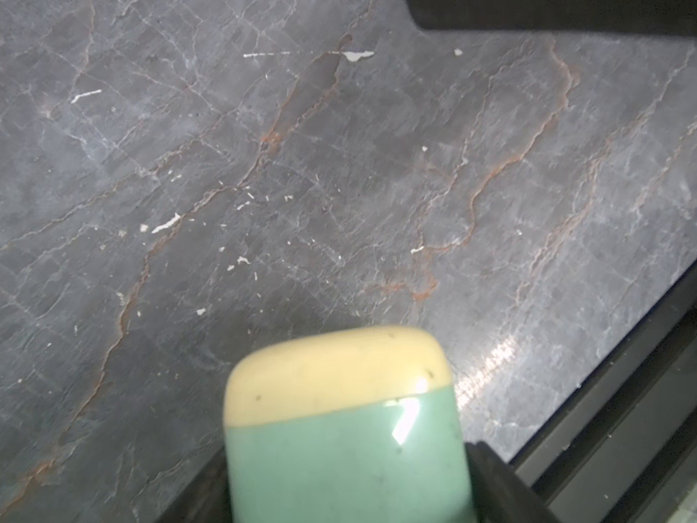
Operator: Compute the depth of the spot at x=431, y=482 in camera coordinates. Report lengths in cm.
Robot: I'd say 7.0 cm.
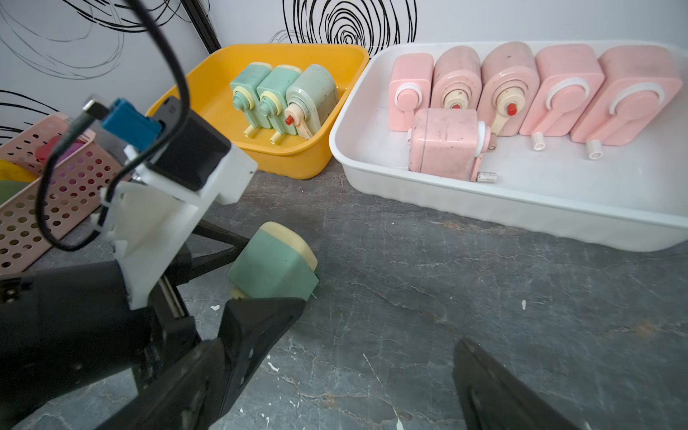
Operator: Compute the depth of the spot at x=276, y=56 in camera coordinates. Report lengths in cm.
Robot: I'd say 47.6 cm.
